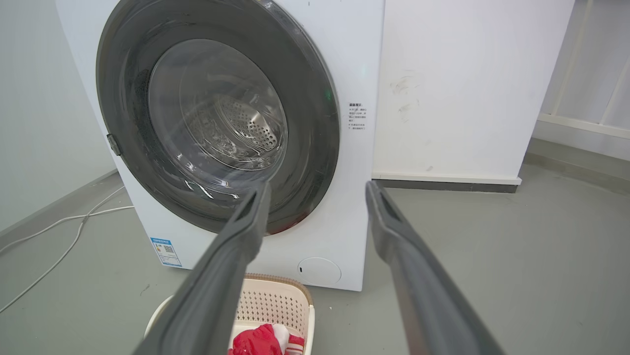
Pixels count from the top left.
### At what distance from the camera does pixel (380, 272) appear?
I'd estimate 0.738 meters.

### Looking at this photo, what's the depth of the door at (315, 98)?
0.369 meters.

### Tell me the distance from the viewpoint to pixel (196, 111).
Somewhere near 0.535 meters.

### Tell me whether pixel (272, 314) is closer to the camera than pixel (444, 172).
Yes

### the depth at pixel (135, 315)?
About 0.648 meters from the camera.

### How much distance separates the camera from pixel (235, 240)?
Looks like 0.081 meters.

